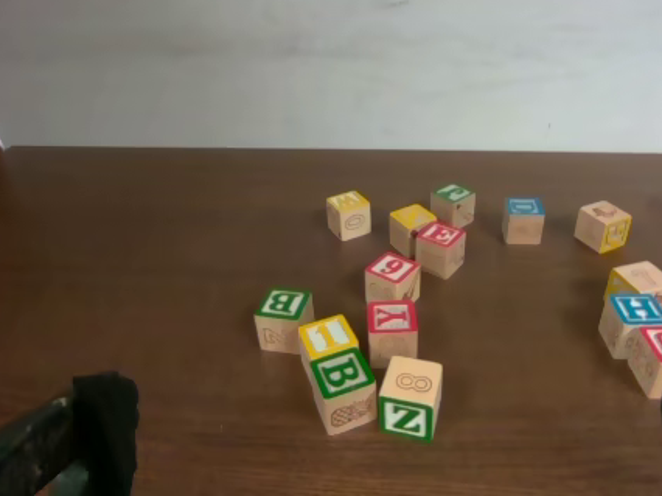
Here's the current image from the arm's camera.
**What's the fingertip-to-target distance if the target is the green block located at 406,417 in cm? Use a full sentence.**
From the end effector fingertips to the green block located at 406,417 it is 18.8 cm.

**How close are the fingertips to the red-lettered cube located at 392,319, distance-wise in cm? Use a full sentence.**
The straight-line distance between the gripper tips and the red-lettered cube located at 392,319 is 22.2 cm.

**How far is the pale wooden block located at 412,380 from the end of the gripper fingers in cm? Reply in plain English.**
Straight-line range from the fingertips to the pale wooden block located at 412,380: 18.7 cm.

